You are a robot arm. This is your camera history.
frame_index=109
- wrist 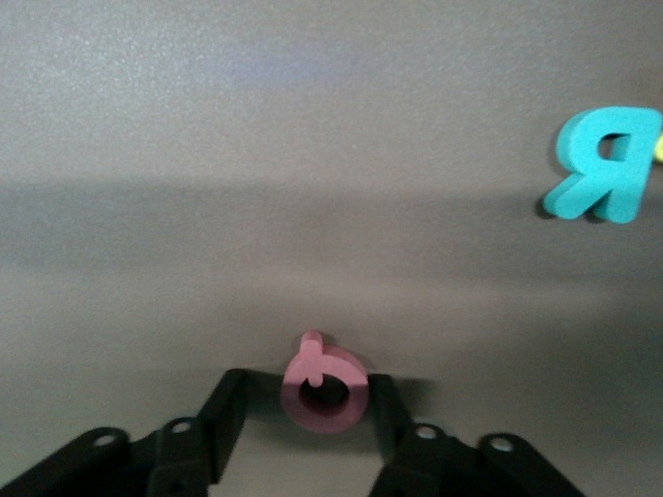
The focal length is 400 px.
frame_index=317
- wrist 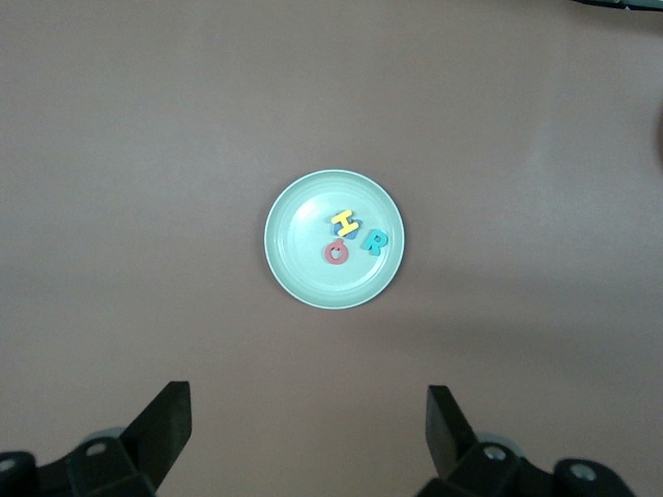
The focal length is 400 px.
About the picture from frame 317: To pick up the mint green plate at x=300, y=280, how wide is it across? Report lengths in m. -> 0.200
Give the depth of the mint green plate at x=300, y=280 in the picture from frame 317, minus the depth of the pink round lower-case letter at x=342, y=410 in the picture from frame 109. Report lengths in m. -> 0.451
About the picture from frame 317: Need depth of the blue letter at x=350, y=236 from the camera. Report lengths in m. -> 0.591
